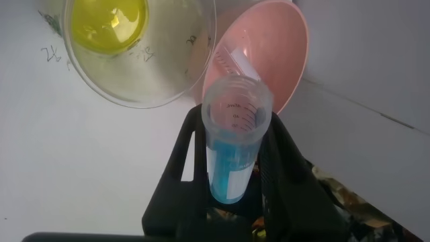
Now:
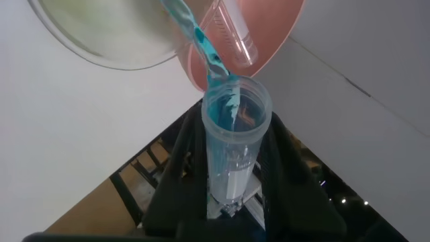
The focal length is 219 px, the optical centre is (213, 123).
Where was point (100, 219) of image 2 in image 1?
out of view
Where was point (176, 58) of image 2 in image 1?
hidden
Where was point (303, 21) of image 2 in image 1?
[319, 66]
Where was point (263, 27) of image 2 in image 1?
[276, 74]
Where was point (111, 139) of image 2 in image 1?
[146, 191]
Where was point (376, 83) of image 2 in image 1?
[414, 111]
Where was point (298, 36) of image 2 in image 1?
[319, 80]
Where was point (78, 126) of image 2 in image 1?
[117, 177]
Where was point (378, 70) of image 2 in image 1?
[411, 98]
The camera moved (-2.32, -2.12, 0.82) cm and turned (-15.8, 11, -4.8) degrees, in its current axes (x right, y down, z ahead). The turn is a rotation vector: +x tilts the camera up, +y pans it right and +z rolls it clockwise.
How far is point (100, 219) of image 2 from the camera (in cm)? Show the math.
In image 1: out of view, so can't triangulate
Depth by eye ≈ 169.9 cm
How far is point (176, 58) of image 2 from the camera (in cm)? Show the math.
In image 1: hidden, so can't triangulate
Depth by eye ≈ 27.6 cm
